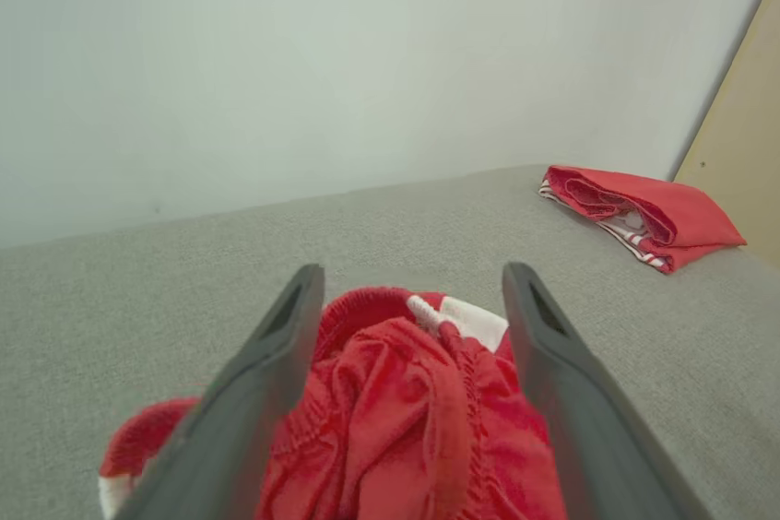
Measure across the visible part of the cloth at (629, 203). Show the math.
Actual size ≈ 17.4 cm
Opposite edges: (557, 166), (717, 249)
Apparent size = √((717 - 557)² + (249 - 166)²) = 180 px
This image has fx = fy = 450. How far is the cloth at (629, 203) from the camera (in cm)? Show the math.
Distance from the camera = focal length · actual size / apparent size = 450 · 17.4 / 180 = 43.5 cm
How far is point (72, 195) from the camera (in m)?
0.469
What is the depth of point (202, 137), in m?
0.514
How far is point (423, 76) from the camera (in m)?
0.637
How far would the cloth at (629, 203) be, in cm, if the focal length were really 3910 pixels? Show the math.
Distance from the camera = focal length · actual size / apparent size = 3910 · 17.4 / 180 = 378.0 cm
